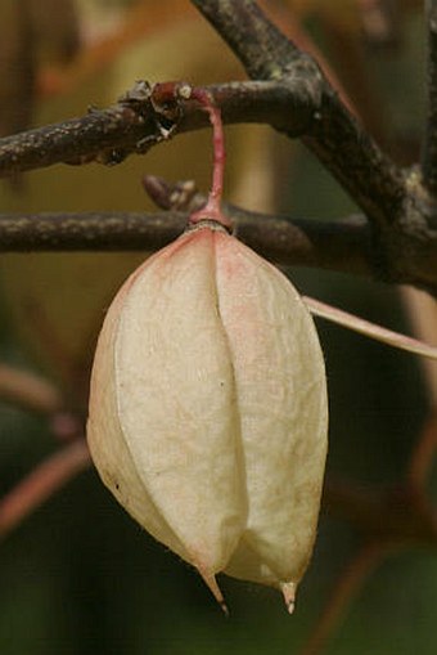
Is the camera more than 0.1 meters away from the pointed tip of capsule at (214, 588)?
yes

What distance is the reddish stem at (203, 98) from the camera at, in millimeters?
265 millimeters

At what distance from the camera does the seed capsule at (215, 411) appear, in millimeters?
266 millimeters

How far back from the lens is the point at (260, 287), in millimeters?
273 millimeters

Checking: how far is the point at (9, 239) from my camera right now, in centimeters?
28.0 centimeters

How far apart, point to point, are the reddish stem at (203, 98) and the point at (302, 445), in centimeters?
3.4 centimeters

